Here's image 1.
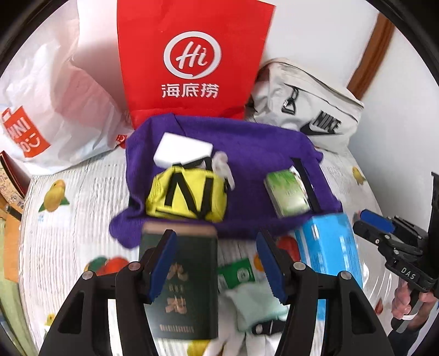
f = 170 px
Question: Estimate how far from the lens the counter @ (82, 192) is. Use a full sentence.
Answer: The z-distance from the camera to the counter @ (82, 192) is 8.5 in.

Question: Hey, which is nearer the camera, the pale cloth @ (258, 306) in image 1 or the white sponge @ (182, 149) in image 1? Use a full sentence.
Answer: Of the pale cloth @ (258, 306) in image 1 and the white sponge @ (182, 149) in image 1, the one in front from the camera's view is the pale cloth.

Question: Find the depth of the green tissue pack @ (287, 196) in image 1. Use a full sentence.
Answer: The depth of the green tissue pack @ (287, 196) in image 1 is 9.6 in.

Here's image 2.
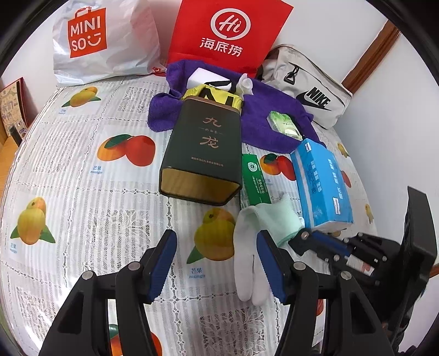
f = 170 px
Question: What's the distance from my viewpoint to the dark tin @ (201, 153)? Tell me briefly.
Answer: The dark tin @ (201, 153) is at a depth of 6.1 in.

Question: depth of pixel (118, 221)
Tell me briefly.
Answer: Pixel (118, 221) is at a depth of 6.2 in.

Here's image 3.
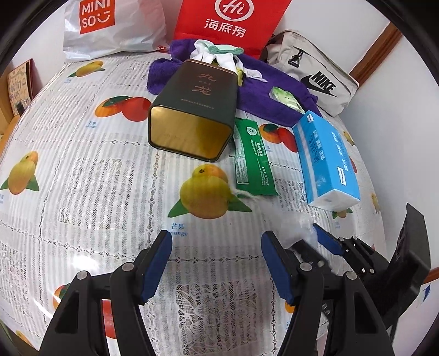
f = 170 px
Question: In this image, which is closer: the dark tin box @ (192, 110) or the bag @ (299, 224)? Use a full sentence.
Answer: Of the dark tin box @ (192, 110) and the bag @ (299, 224), the camera is closer to the dark tin box.

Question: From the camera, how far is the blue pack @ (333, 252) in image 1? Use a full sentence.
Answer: The blue pack @ (333, 252) in image 1 is at a depth of 7.0 in.

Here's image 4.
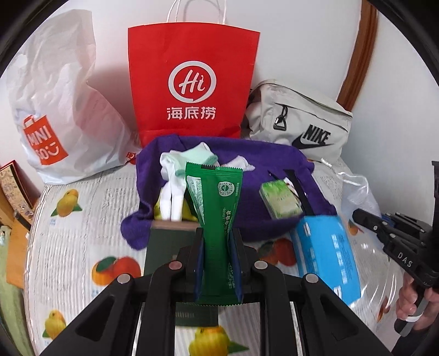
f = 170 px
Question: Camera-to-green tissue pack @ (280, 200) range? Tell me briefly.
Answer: The depth of the green tissue pack @ (280, 200) is 10.7 in.

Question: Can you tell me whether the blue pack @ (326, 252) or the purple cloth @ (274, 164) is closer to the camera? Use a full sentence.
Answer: Looking at the blue pack @ (326, 252) and the purple cloth @ (274, 164), the camera sits closer to the blue pack.

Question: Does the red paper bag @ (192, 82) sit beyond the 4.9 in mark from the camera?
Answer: yes

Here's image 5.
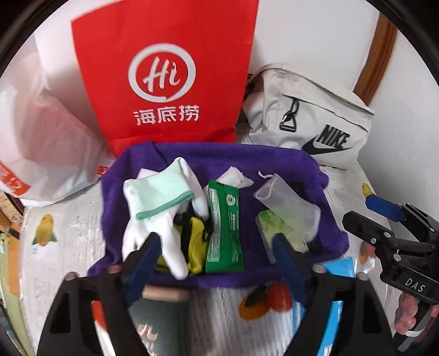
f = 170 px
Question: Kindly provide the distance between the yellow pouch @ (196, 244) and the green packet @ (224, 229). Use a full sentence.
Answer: The green packet @ (224, 229) lies at a distance from the yellow pouch @ (196, 244) of about 1.8 in.

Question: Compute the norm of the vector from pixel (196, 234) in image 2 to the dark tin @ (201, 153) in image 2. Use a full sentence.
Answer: The 3D distance between pixel (196, 234) in image 2 and the dark tin @ (201, 153) in image 2 comes to 3.5 in.

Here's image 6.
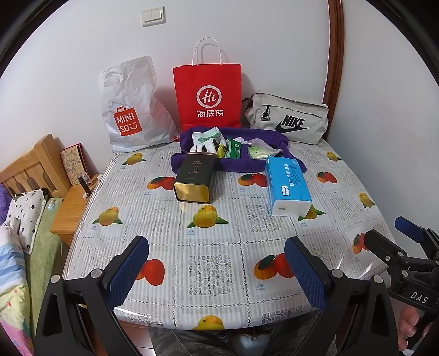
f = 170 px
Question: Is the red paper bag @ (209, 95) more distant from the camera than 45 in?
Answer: no

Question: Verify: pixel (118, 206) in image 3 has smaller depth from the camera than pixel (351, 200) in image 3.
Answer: yes

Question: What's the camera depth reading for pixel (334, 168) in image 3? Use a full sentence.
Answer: Seen from the camera, pixel (334, 168) in image 3 lies at a depth of 7.3 in.

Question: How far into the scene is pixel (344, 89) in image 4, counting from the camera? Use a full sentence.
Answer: Pixel (344, 89) in image 4 appears at a camera distance of 17.2 in.

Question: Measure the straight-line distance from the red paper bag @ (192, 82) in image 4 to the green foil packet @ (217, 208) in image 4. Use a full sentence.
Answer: The distance from the red paper bag @ (192, 82) in image 4 to the green foil packet @ (217, 208) in image 4 is 9.6 in.

